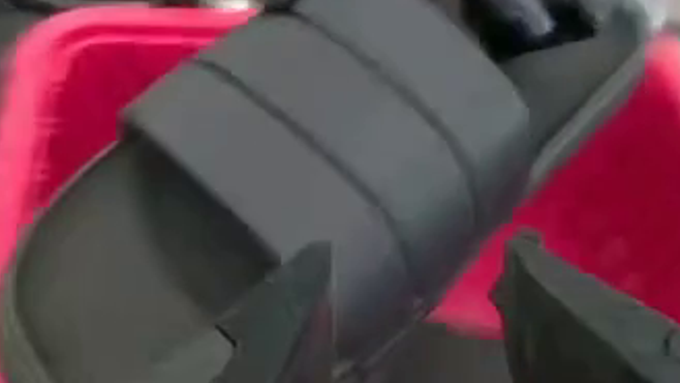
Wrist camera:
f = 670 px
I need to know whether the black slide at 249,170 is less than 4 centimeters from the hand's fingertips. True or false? false
